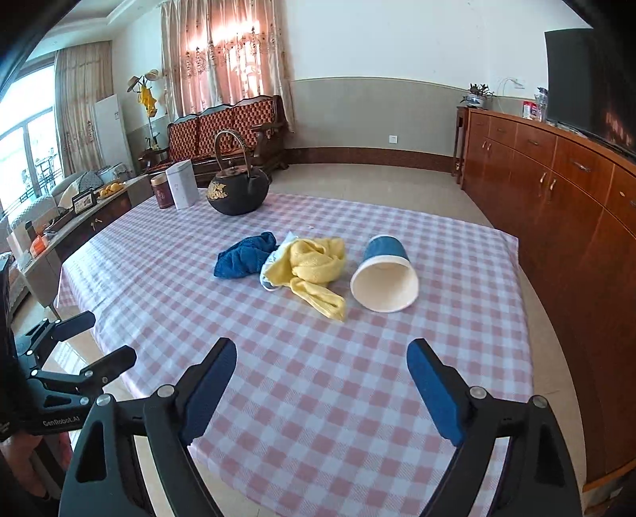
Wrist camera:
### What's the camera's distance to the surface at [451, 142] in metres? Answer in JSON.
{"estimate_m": 2.016}

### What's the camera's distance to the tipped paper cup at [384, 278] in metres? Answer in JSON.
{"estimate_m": 0.262}

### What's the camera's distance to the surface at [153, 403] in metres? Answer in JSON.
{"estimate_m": 0.060}

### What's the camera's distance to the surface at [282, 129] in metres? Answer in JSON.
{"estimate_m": 2.257}

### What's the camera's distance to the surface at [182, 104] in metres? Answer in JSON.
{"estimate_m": 2.187}

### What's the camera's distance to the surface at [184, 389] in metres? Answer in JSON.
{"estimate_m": 0.071}

